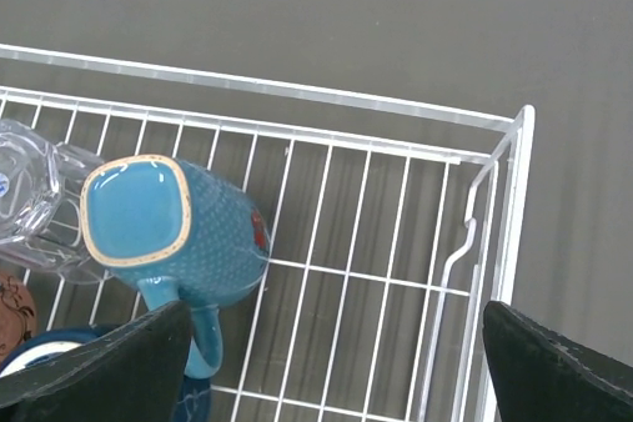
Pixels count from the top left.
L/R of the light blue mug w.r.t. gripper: Left
